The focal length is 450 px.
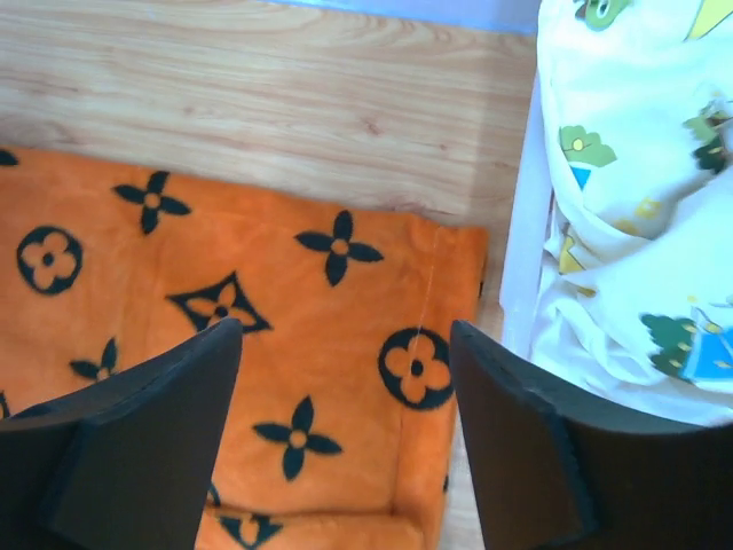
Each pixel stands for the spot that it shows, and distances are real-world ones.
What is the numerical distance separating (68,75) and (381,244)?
0.994 ft

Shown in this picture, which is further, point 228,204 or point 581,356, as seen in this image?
point 228,204

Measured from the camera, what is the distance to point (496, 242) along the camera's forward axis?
323 millimetres

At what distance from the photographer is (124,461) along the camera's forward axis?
0.074 m

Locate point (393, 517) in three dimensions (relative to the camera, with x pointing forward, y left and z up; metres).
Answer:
(0.297, -0.020, -0.165)

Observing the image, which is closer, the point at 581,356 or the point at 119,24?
the point at 581,356

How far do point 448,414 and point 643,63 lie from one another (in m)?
0.222

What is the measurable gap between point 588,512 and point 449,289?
0.810ft

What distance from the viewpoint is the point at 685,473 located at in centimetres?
4.5

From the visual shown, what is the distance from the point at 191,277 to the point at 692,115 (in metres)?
0.307

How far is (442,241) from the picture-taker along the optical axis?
31.2 cm

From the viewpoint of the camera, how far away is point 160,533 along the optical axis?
3.47 inches

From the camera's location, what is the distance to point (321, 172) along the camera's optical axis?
13.40 inches

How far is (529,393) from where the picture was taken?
0.085 metres

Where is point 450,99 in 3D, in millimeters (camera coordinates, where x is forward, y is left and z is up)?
(331, -65, 129)

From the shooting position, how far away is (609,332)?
20.4 centimetres

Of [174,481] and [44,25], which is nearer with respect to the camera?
[174,481]

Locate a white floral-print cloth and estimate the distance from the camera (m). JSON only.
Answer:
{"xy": [630, 173], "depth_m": 0.196}
